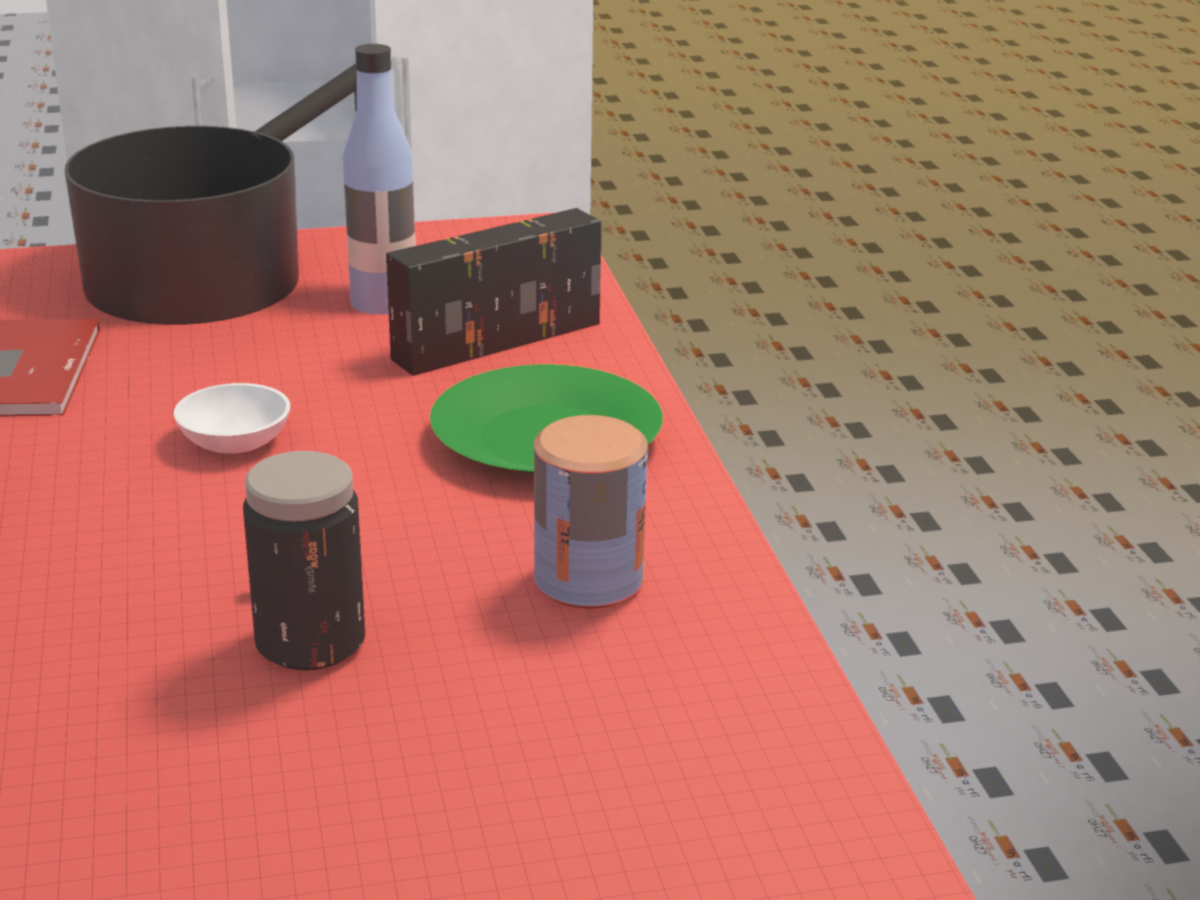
distance camera the bowl seen at <232, 416>
Options: 1.43 m | 2.86 m | 4.05 m | 2.02 m
1.43 m
distance camera the plate seen at <530, 402>
Options: 1.46 m | 5.02 m | 9.29 m | 2.71 m
1.46 m
distance camera the box seen at <493, 290>
Options: 1.52 m | 0.90 m
1.52 m
distance camera the surface at <286, 511>
Options: 1.09 m | 0.57 m
1.09 m
distance camera the bottle seen at <376, 182>
Options: 0.96 m | 1.56 m
1.56 m
distance camera the surface at <581, 408>
Options: 1.46 m | 2.38 m
1.46 m
